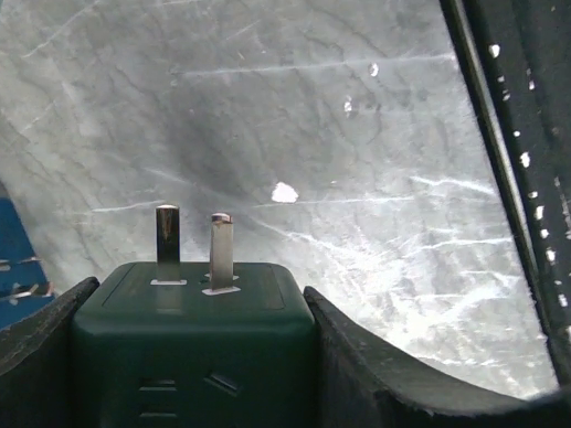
Would you say the dark green cube plug at pixel [192, 400] sits under 24 cm away from the camera?
A: No B: Yes
B
If you measured straight from pixel [213, 302] to the dark green cube plug at pixel [192, 400] with a ruler, what would you get?
A: 1.0 cm B: 5.0 cm C: 2.3 cm
C
How far does the camera sit from pixel [9, 153]?
A: 18.5 cm B: 8.7 cm C: 82.7 cm D: 39.1 cm
A
